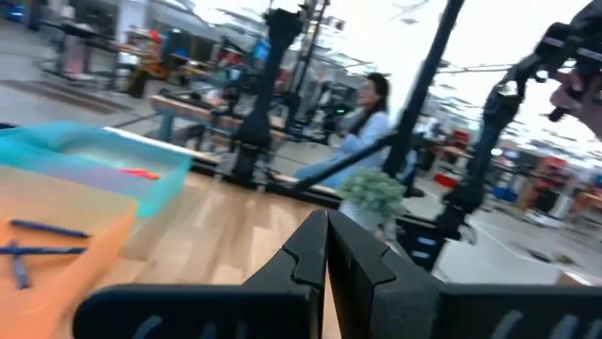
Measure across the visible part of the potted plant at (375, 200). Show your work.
Actual size ≈ 14.0 cm
Edge pixels: (344, 181), (398, 215)
Size in pixels = sqrt((398 - 344)^2 + (215 - 181)^2) = 64 px
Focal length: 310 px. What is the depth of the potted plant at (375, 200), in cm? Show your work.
Distance = focal length * actual size / size in pixels = 310 * 14.0 / 64 = 67.8 cm
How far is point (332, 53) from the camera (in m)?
4.679
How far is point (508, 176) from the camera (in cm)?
526.1
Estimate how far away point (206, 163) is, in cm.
79.8
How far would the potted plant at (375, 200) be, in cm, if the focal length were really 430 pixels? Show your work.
Distance = focal length * actual size / size in pixels = 430 * 14.0 / 64 = 94.1 cm
